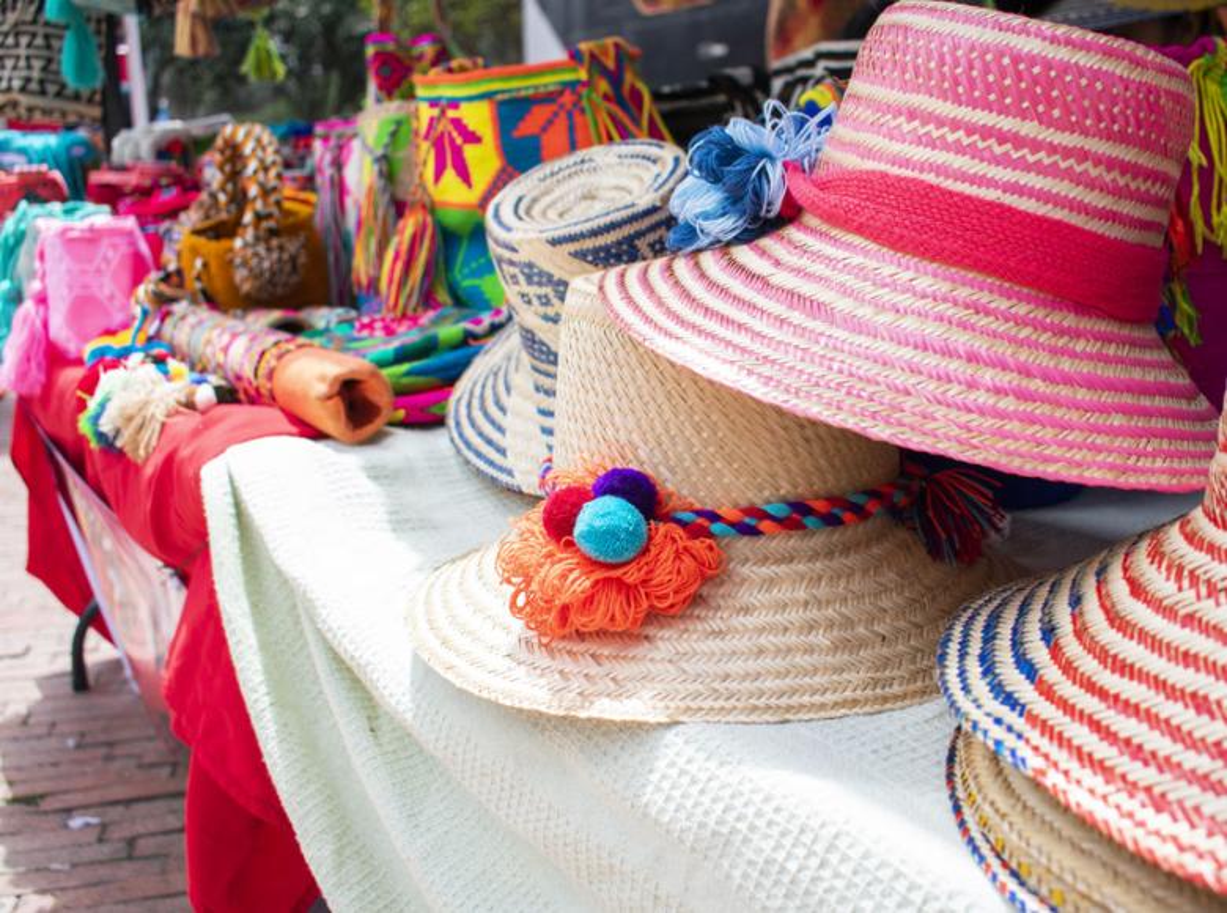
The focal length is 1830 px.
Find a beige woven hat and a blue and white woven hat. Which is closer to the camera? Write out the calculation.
Beige woven hat: pixel (762, 589), depth ~ 95.9 cm
Blue and white woven hat: pixel (537, 282), depth ~ 128.2 cm
Compare the depths: 95.9 < 128.2
Closer: beige woven hat
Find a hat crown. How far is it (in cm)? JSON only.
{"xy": [692, 425], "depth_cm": 98.8}
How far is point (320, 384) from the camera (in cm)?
145.6
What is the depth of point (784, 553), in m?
0.975
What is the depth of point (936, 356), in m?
0.897
